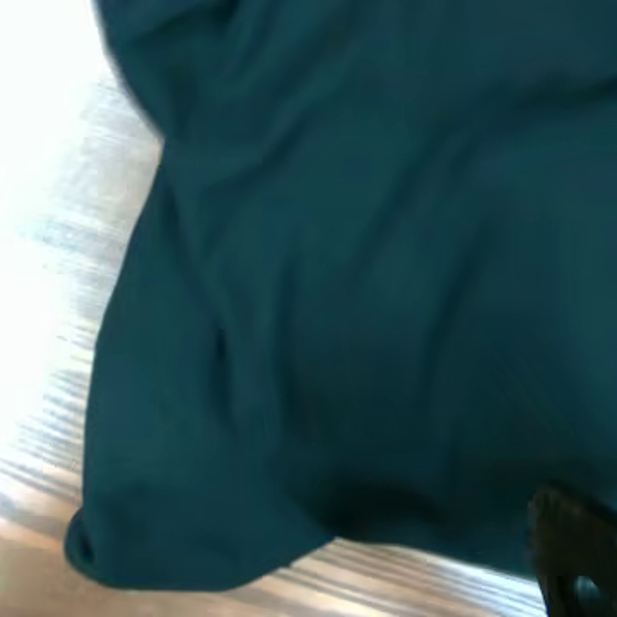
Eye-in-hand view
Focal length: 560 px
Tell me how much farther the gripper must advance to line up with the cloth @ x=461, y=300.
203 mm
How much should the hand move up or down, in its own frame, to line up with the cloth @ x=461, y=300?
down: 56 mm
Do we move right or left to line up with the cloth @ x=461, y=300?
right
